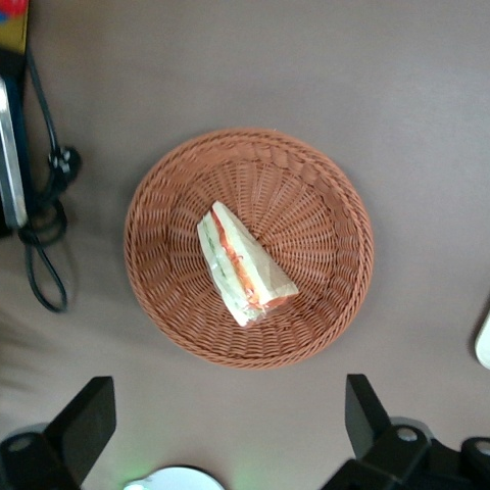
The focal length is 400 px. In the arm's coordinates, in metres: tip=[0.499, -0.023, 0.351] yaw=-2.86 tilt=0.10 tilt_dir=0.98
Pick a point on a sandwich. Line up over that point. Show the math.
Sandwich: pixel (245, 265)
Spot straight below the gripper: (291, 229)
Gap right in the picture ≈ -0.045 m
Gap up in the picture ≈ -0.023 m
Picture right, in the arm's axes = (cos(yaw), sin(yaw)) = (cos(-2.86), sin(-2.86)) = (-0.961, -0.278)
Picture up, in the arm's axes = (-sin(yaw), cos(yaw)) = (0.278, -0.961)
Move = gap right × picture right + gap up × picture up = -0.045 × (-0.961, -0.278) + (-0.023) × (0.278, -0.961) = (0.037, 0.035) m
Target = tip + move = (0.499, -0.023) + (0.037, 0.035) = (0.536, 0.012) m
Length of the move = √(0.037² + 0.035²) = 0.051 m
Lined up before moving (within 0.02 m)? 0.051 ≥ 0.02, so no
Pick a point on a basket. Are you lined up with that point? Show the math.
Basket: pixel (172, 185)
Spot straight below the gripper: (291, 229)
Gap right in the picture ≈ -0.141 m
Gap up in the picture ≈ 0.056 m
Picture right, in the arm's axes = (cos(yaw), sin(yaw)) = (cos(-2.86), sin(-2.86)) = (-0.961, -0.278)
Picture up, in the arm's axes = (-sin(yaw), cos(yaw)) = (0.278, -0.961)
Move = gap right × picture right + gap up × picture up = -0.141 × (-0.961, -0.278) + 0.056 × (0.278, -0.961) = (0.151, -0.015) m
Target = tip + move = (0.499, -0.023) + (0.151, -0.015) = (0.650, -0.038) m
Length of the move = √(0.151² + (-0.015)²) = 0.152 m
Lined up (within 0.02 m)? 0.152 ≥ 0.02, so no
